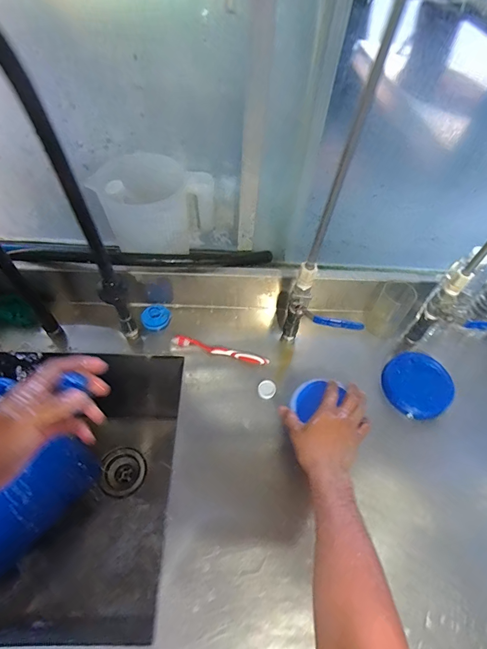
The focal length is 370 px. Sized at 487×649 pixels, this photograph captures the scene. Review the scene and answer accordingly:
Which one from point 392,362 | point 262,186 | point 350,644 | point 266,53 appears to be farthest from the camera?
point 392,362

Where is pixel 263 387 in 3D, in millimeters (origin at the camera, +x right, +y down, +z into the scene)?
(36, 112, 672)

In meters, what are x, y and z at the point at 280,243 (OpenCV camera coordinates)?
(0.073, -0.162, 0.749)

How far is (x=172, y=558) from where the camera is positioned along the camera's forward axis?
0.53 m

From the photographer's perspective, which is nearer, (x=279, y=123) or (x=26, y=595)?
(x=279, y=123)

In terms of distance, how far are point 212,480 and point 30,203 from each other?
2.048 ft

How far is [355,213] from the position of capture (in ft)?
2.25

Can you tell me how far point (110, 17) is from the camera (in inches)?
18.45

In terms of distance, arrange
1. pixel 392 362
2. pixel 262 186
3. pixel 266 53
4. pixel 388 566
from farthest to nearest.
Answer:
pixel 392 362 > pixel 262 186 > pixel 388 566 > pixel 266 53

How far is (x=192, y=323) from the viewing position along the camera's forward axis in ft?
2.47

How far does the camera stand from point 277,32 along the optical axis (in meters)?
0.47

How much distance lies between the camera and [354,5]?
1.477 ft

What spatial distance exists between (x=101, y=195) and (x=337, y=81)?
1.266ft

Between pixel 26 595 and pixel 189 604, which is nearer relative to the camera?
pixel 189 604

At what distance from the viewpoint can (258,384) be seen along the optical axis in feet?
2.23

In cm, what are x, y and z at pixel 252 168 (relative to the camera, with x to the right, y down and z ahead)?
(1.5, -25.3, 60.6)

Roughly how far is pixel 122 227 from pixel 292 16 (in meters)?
0.39

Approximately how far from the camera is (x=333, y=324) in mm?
608

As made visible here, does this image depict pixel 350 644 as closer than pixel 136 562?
Yes

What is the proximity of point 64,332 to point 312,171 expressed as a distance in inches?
21.44

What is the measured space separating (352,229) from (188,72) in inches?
15.00

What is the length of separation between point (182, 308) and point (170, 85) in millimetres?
386

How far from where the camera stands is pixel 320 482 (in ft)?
1.61
